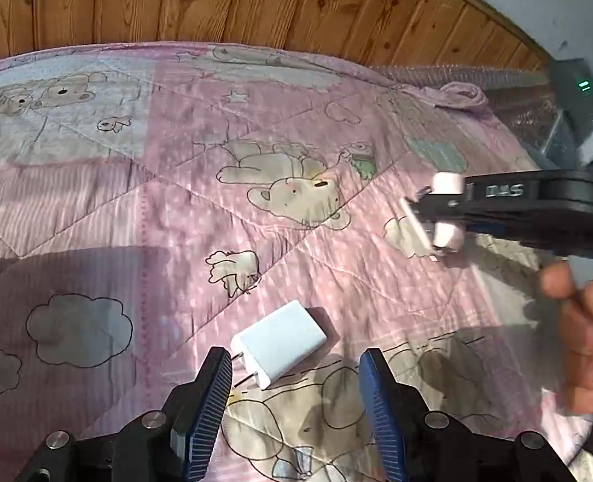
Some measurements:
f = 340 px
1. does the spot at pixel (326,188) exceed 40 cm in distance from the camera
nope
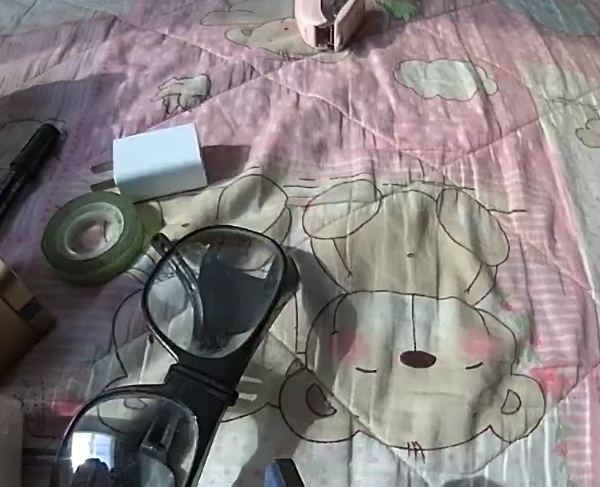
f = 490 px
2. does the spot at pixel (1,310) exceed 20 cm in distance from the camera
nope
